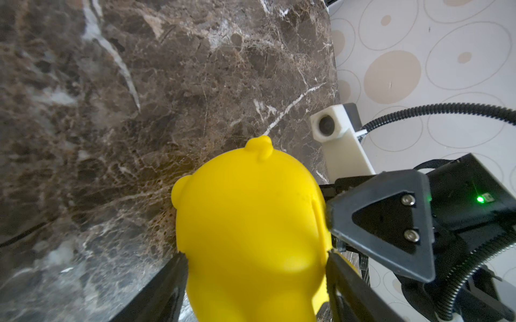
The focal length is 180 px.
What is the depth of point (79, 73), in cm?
10.5
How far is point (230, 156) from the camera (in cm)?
9.5
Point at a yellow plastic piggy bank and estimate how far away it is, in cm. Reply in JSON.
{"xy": [253, 234], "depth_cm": 8.1}
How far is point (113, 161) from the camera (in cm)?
11.6
